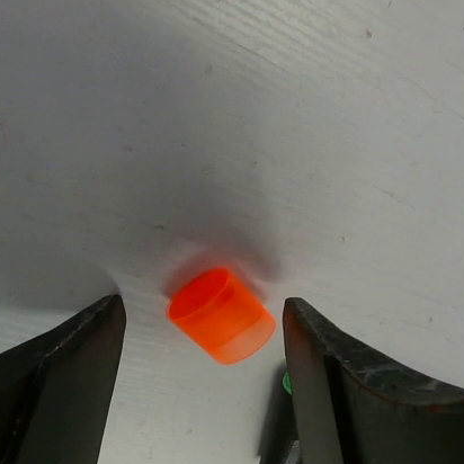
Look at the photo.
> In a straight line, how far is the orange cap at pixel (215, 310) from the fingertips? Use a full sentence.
The gap from the gripper tips to the orange cap at pixel (215, 310) is around 0.3 inches.
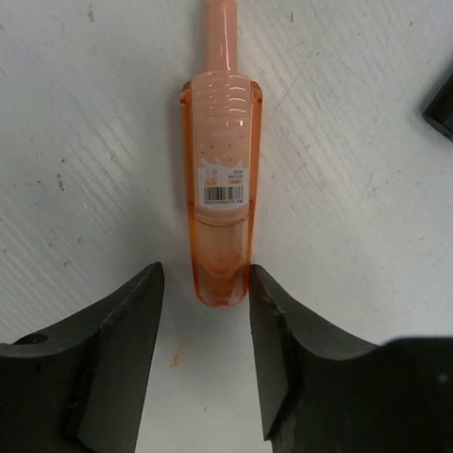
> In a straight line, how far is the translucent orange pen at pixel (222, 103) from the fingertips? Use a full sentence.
The gap from the gripper tips to the translucent orange pen at pixel (222, 103) is around 2.6 inches.
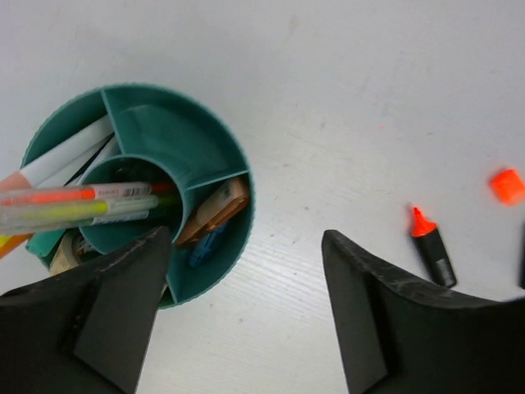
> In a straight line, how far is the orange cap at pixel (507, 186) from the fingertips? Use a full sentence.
The gap from the gripper tips to the orange cap at pixel (507, 186) is around 12.7 inches.
